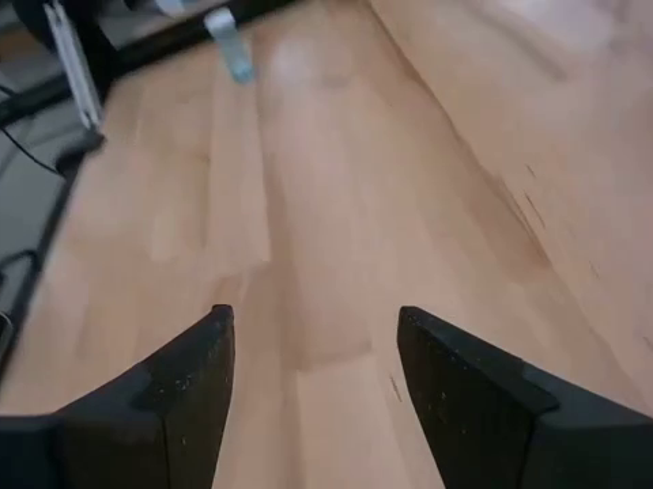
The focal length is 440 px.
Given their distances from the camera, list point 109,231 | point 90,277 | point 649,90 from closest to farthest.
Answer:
point 649,90
point 90,277
point 109,231

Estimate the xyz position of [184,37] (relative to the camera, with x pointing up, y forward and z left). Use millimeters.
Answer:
(266, 551, 183)

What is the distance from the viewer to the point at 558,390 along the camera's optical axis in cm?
6.9

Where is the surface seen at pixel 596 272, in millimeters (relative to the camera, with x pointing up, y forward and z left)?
(-13, 215, -123)

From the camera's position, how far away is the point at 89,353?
26.5 centimetres

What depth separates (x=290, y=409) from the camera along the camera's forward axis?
20.9cm

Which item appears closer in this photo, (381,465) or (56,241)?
(381,465)

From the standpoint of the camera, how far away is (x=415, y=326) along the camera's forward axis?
0.10 m

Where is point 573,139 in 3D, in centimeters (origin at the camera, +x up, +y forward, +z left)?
(6.2, 27.4, -14.3)

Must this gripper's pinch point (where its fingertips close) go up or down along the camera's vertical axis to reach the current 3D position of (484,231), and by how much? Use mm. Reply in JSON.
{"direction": "up", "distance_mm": 26}

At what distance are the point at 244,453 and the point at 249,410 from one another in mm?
20

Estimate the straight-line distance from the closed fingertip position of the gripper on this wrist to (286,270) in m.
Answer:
0.16

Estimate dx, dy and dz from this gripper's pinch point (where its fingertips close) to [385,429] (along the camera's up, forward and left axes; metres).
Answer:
(-0.061, 0.083, -0.026)

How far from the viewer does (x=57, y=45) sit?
1.645 feet

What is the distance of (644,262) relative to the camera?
213 mm

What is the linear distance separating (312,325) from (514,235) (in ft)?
0.38

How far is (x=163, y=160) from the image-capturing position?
1.284ft

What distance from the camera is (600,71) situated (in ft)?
1.00

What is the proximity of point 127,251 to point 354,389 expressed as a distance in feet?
0.68

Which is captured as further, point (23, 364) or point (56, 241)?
point (56, 241)

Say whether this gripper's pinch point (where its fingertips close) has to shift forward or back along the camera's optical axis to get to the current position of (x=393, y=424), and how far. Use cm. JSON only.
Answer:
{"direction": "forward", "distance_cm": 8.3}

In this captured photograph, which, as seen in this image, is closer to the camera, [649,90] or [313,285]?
[313,285]

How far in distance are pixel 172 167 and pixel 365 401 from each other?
27.3 centimetres

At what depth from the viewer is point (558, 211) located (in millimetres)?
243

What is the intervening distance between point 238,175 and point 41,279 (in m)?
0.18

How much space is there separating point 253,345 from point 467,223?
13.5 centimetres

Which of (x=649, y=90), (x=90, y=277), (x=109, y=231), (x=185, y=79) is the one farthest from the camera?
(x=185, y=79)
